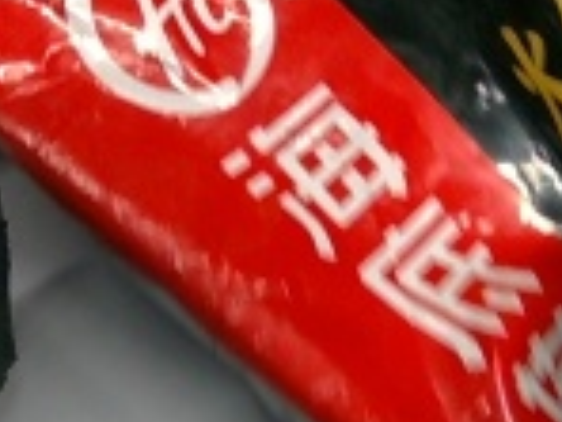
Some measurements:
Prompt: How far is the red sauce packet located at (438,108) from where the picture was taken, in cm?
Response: Somewhere near 10.8 cm.

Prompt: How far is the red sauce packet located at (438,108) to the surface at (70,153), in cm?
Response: Just about 4.8 cm.

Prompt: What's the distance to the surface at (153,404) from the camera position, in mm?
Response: The camera is 110 mm from the surface at (153,404).

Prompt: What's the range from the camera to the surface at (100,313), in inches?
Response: 4.5 in, roughly.

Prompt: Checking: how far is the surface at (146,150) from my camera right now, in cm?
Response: About 9.5 cm.

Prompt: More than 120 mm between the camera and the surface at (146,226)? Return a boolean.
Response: false

